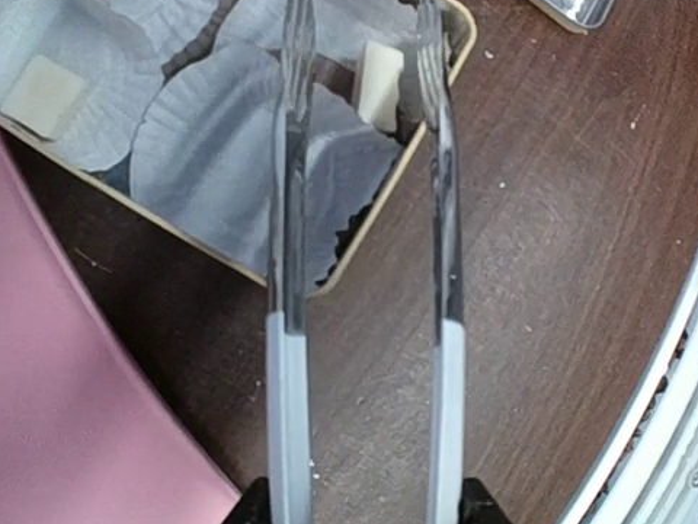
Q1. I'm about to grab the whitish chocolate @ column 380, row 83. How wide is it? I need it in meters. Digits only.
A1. 0.016

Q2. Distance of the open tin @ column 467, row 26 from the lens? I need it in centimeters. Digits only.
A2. 15.4

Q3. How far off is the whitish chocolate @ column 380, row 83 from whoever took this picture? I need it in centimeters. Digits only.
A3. 17.2

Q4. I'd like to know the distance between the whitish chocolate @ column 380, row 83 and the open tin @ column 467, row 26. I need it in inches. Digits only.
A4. 1.5

